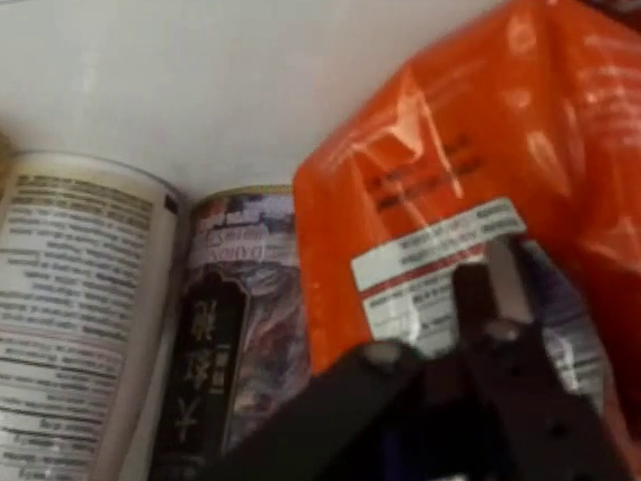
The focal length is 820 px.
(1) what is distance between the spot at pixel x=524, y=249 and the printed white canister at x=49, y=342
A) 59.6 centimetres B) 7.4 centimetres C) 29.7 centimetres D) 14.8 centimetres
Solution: D)
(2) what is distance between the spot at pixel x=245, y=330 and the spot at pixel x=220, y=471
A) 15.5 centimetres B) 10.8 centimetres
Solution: A)
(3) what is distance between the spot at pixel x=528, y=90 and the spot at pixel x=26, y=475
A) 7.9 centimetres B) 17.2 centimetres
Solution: B)
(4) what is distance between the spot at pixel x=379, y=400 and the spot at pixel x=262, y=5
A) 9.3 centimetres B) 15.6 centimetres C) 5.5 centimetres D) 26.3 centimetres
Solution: A)
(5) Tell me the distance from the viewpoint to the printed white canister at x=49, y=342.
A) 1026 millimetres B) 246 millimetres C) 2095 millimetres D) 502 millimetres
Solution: B)
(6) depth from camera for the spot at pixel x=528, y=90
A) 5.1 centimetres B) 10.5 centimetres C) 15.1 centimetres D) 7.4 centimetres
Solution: C)
